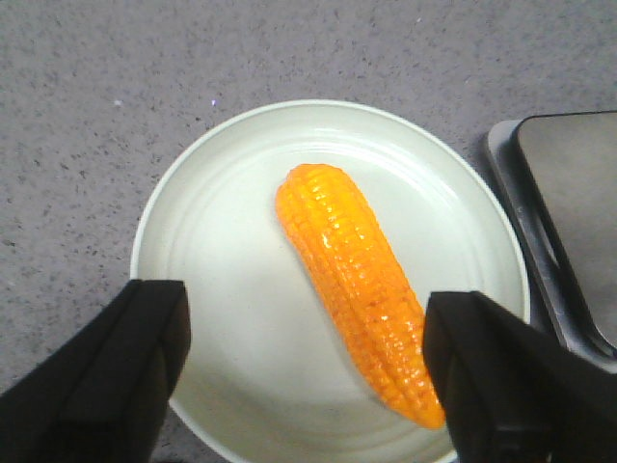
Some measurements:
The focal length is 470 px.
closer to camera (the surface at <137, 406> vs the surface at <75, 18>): surface at <137, 406>
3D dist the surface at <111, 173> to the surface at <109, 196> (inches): 0.6
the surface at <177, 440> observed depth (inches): 8.4
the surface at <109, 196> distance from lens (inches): 10.3
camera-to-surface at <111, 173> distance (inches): 10.5
